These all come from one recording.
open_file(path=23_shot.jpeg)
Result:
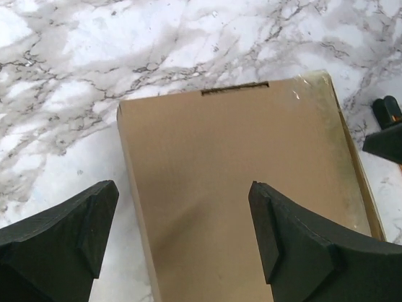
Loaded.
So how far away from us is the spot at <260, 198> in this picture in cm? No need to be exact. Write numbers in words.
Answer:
Thirteen centimetres
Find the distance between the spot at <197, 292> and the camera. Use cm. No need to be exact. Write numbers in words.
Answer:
Nineteen centimetres
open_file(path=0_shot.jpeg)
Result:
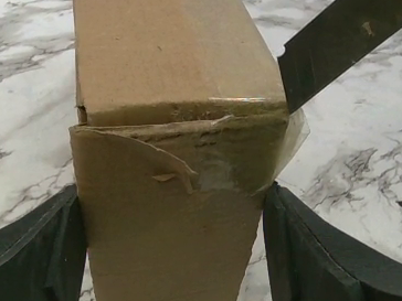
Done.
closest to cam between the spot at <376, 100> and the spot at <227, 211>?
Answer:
The spot at <227, 211>
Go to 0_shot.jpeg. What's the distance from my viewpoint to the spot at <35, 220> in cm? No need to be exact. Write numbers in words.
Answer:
Eleven centimetres
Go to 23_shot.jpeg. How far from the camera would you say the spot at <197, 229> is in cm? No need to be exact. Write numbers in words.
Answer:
Twenty centimetres
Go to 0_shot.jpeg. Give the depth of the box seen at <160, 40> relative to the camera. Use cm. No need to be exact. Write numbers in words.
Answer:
Fourteen centimetres
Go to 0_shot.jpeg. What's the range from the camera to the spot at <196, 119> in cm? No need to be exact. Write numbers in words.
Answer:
Twelve centimetres
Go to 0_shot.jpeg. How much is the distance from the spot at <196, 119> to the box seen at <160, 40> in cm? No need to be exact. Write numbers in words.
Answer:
Four centimetres
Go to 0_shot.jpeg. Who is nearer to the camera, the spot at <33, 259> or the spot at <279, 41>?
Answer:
The spot at <33, 259>
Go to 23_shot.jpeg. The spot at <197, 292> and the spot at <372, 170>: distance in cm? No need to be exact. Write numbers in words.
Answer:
Twenty-six centimetres
